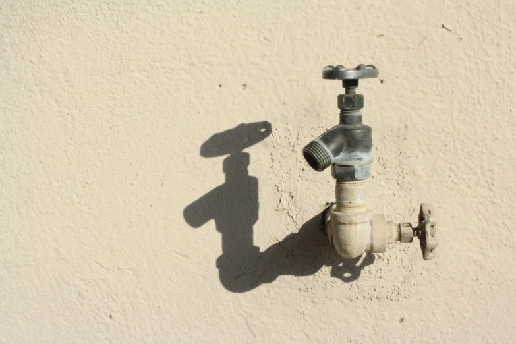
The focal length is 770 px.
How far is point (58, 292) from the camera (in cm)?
86.2
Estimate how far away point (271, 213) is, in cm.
83.0
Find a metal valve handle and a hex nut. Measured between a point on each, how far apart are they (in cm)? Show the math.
Metal valve handle: at (427, 231), depth ≈ 75.9 cm
Hex nut: at (350, 172), depth ≈ 73.8 cm
Difference in the image plane ≈ 9.8 cm
Depth difference = 75.9 − 73.8 = 2.1 cm
Total distance = √(difference in the image plane² + depth difference²) = √(9.8² + 2.1²) = 10.0 cm
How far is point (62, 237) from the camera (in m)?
0.848
